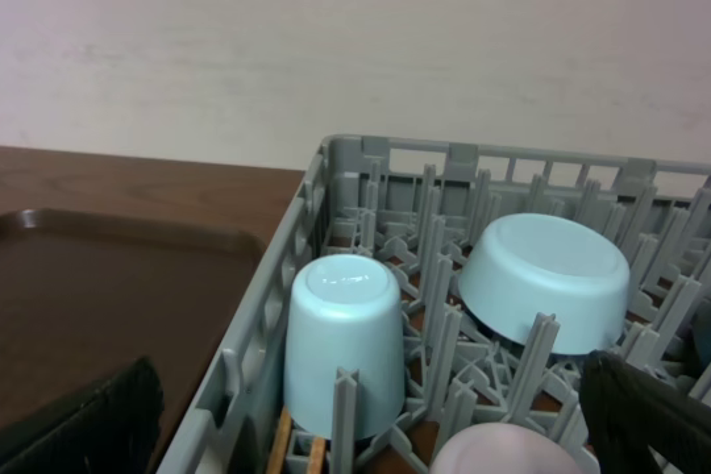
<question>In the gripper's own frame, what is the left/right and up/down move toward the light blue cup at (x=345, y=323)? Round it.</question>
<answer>Left 0.01 metres, down 0.05 metres</answer>
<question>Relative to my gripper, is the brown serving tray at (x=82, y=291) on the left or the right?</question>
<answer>Left</answer>
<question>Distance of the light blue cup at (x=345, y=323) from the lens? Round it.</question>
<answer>0.21 metres</answer>
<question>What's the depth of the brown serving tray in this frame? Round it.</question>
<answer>0.36 metres</answer>
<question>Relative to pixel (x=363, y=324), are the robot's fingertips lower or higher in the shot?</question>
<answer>Lower</answer>
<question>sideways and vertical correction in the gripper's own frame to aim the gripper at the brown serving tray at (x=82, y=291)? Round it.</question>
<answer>Left 0.24 metres, down 0.12 metres</answer>
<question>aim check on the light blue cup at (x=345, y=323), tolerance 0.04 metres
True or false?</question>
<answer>False</answer>
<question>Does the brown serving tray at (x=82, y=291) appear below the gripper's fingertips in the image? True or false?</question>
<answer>False</answer>
